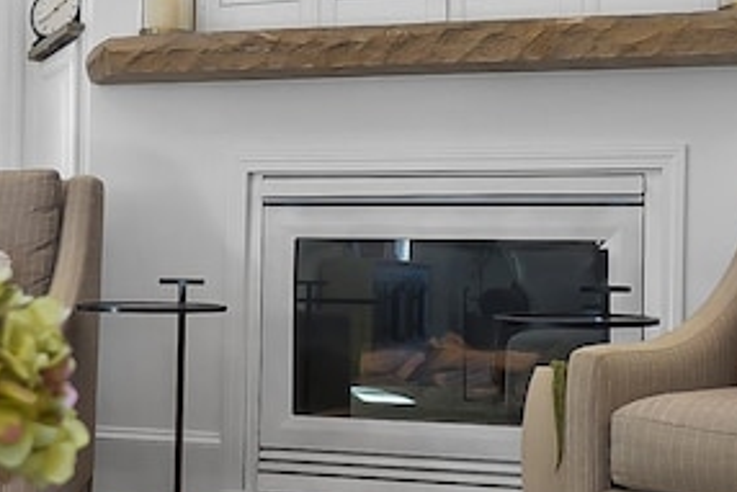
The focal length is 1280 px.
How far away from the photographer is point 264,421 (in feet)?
11.7

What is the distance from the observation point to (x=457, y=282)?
3451mm

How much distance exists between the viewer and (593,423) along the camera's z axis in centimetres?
230

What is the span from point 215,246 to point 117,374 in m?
0.48

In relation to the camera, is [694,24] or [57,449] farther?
[694,24]

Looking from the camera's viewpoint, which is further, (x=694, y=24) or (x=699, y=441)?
(x=694, y=24)

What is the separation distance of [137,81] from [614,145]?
1.33 m

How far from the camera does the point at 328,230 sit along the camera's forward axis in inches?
138

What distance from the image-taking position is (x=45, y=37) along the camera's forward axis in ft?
14.5

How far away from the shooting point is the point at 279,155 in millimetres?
3515

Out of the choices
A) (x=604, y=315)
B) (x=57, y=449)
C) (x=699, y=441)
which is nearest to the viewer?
(x=57, y=449)

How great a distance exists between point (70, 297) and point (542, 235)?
120cm

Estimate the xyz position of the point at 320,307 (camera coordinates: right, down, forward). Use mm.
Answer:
(-131, 172, 3561)

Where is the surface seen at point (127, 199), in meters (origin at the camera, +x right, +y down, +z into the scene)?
(-0.68, -0.13, 3.66)

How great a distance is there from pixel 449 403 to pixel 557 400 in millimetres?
761

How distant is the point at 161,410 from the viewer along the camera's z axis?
3625 mm

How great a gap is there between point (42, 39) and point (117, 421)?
1461mm

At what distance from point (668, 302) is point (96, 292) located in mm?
1439

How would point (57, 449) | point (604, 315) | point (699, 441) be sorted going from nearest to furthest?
point (57, 449) < point (699, 441) < point (604, 315)

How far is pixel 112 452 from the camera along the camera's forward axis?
3.67 metres

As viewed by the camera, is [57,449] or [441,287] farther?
[441,287]

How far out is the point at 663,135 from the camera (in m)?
3.23

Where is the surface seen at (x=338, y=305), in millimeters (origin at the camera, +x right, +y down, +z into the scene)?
(-81, 164, 3546)
